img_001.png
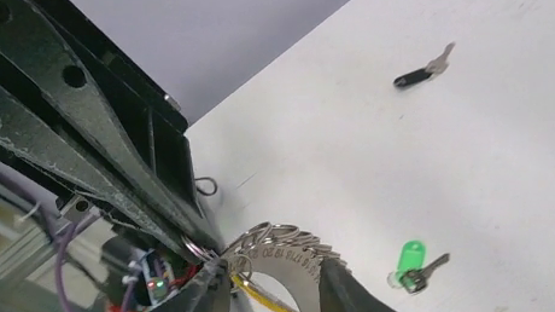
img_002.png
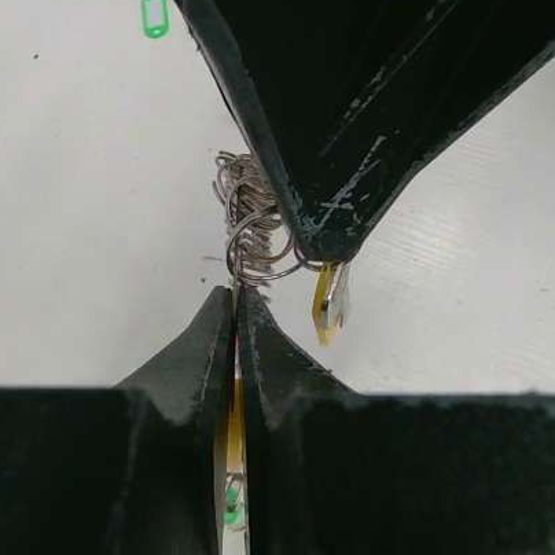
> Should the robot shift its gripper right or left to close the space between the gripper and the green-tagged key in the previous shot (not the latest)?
right
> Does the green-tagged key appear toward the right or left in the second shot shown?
left
